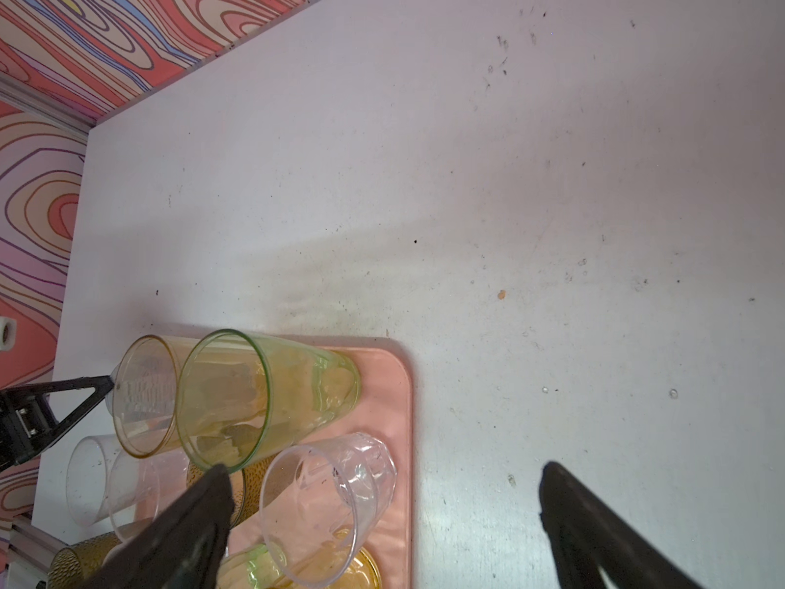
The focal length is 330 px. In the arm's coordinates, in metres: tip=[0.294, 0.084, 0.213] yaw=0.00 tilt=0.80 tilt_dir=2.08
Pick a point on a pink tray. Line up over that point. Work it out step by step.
Pink tray: pixel (380, 415)
Going straight down, the gripper lands at: (485, 406)
Offset right in the image ≈ -0.094 m
Offset up in the image ≈ -0.012 m
Image right, in the arm's axes = (cos(yaw), sin(yaw)) = (cos(0.00), sin(0.00)) = (1.000, 0.000)
Image up, in the arm's axes = (-sin(yaw), cos(yaw)) = (0.000, 1.000)
Move = offset right * image right + offset up * image up = -0.094 * (1.000, 0.000) + (-0.012) * (0.000, 1.000) = (-0.094, -0.012) m
Goal = tip + move = (0.294, 0.084) + (-0.094, -0.012) = (0.200, 0.072) m
Length of the move = sqrt((-0.094)^2 + (-0.012)^2) = 0.095 m
Lined up already (within 0.02 m)? 0.095 >= 0.02, so no
